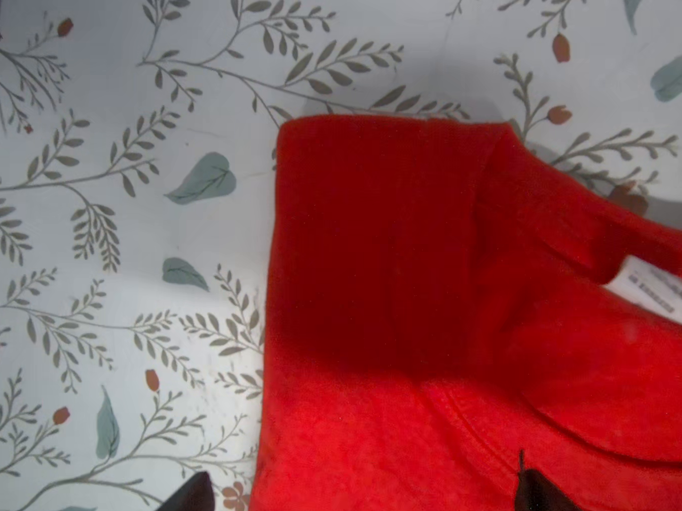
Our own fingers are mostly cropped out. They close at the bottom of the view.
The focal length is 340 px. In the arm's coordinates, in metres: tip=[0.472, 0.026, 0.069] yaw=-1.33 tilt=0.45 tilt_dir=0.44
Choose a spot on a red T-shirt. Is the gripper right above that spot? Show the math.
Red T-shirt: pixel (456, 349)
Going straight down, the gripper lands at: (369, 441)
Error right in the picture ≈ 0.032 m
Error up in the picture ≈ 0.032 m
Picture right, in the arm's axes = (cos(yaw), sin(yaw)) = (cos(-1.33), sin(-1.33)) = (0.238, -0.971)
Picture up, in the arm's axes = (-sin(yaw), cos(yaw)) = (0.971, 0.238)
Move = error right * picture right + error up * picture up = 0.032 * (0.238, -0.971) + 0.032 * (0.971, 0.238) = (0.039, -0.023) m
Goal = tip + move = (0.472, 0.026) + (0.039, -0.023) = (0.511, 0.003) m
Distance to move = sqrt(0.039^2 + (-0.023)^2) = 0.045 m
Lined up (within 0.02 m)? 0.045 >= 0.02, so no
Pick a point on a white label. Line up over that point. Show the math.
White label: pixel (643, 284)
Going straight down, the gripper lands at: (369, 441)
Error right in the picture ≈ 0.087 m
Error up in the picture ≈ 0.054 m
Picture right, in the arm's axes = (cos(yaw), sin(yaw)) = (cos(-1.33), sin(-1.33)) = (0.238, -0.971)
Picture up, in the arm's axes = (-sin(yaw), cos(yaw)) = (0.971, 0.238)
Move = error right * picture right + error up * picture up = 0.087 * (0.238, -0.971) + 0.054 * (0.971, 0.238) = (0.073, -0.072) m
Goal = tip + move = (0.472, 0.026) + (0.073, -0.072) = (0.545, -0.046) m
Distance to move = sqrt(0.073^2 + (-0.072)^2) = 0.103 m
Already lined up (within 0.02 m)? 0.103 >= 0.02, so no
